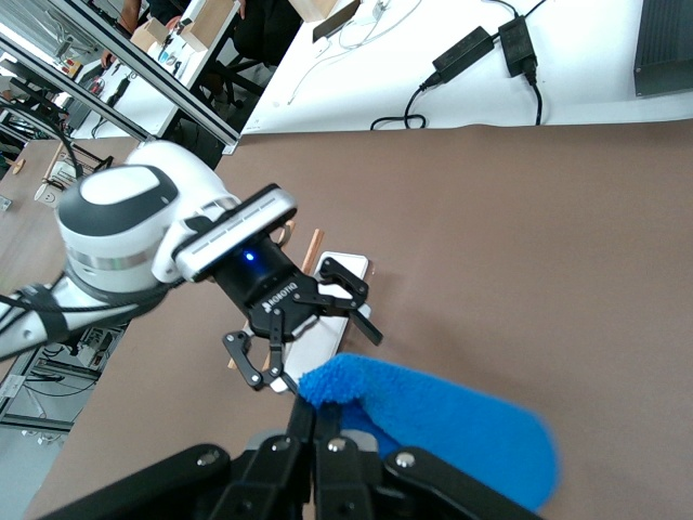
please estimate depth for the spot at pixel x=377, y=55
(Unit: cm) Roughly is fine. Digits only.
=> 98
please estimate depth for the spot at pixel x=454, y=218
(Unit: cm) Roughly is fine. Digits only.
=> 66
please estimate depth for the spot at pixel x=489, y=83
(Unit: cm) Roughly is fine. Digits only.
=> 74
